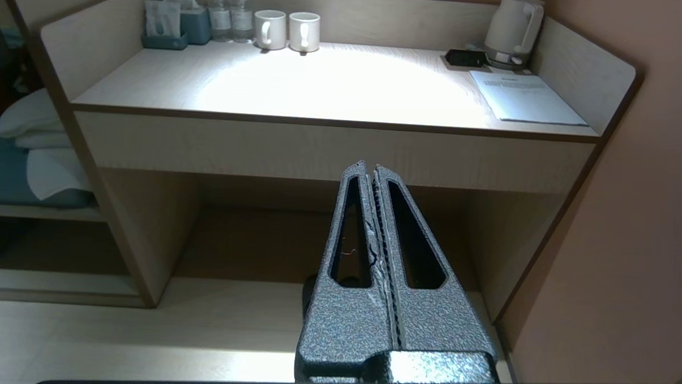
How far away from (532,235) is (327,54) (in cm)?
78.6

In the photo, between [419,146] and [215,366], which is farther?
[215,366]

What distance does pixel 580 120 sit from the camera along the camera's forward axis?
82.7 centimetres

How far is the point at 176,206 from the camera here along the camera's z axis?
1.340 meters

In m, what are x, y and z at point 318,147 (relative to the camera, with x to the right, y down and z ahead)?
(-0.050, -0.099, 0.812)

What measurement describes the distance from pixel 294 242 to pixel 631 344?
109.8 centimetres

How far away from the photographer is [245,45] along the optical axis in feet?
3.618

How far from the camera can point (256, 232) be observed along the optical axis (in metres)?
1.517

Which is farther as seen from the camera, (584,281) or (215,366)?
(215,366)

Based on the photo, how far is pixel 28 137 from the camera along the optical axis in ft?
3.173

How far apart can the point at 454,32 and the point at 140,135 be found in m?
0.938

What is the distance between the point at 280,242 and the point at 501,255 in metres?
0.824

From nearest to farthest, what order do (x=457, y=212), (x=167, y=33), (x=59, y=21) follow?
(x=59, y=21)
(x=167, y=33)
(x=457, y=212)

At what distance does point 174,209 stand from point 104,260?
29.1 centimetres

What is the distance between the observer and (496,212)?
1264 mm

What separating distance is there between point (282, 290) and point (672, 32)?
1.232 metres

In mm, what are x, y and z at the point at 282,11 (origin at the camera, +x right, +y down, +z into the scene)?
(-181, -551, 1103)

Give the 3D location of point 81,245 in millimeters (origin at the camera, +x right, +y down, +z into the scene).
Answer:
(-947, 195, 1324)

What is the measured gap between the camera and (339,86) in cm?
89.9

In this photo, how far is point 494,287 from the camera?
1.255 m

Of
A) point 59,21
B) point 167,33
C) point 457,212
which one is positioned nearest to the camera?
point 59,21

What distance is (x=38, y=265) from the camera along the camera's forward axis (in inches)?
49.24

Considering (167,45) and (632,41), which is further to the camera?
(167,45)
